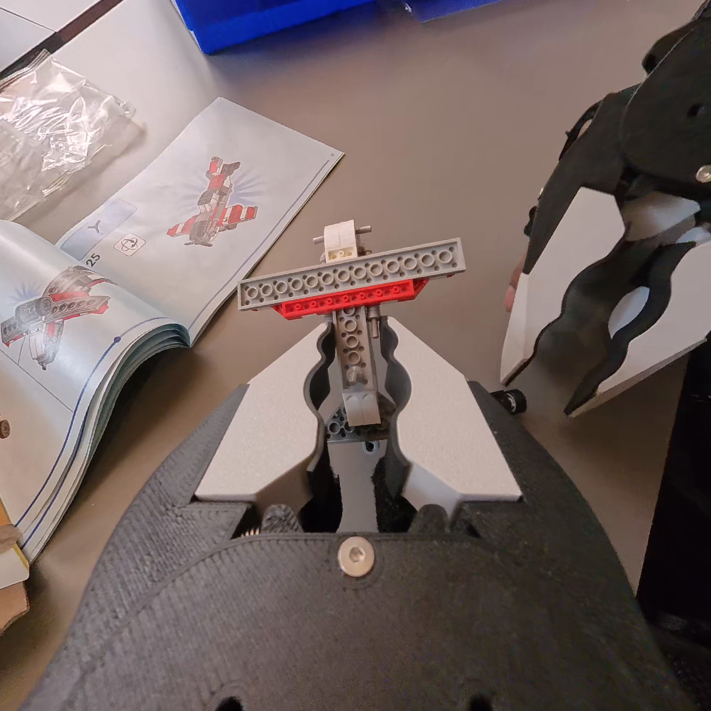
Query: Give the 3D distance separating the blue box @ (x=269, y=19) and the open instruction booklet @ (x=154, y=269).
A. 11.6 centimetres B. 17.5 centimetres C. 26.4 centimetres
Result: C
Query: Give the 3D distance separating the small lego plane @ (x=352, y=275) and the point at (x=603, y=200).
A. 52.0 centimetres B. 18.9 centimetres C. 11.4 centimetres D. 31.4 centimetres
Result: C
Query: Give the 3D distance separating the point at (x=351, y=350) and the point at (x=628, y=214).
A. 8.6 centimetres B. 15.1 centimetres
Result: B
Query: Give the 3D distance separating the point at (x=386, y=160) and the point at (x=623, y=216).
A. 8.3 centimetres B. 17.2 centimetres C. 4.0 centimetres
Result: B
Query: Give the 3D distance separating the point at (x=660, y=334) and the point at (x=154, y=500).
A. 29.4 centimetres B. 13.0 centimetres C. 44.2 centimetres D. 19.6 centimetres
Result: D
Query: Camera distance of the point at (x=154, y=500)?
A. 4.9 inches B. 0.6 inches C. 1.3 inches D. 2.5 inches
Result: D
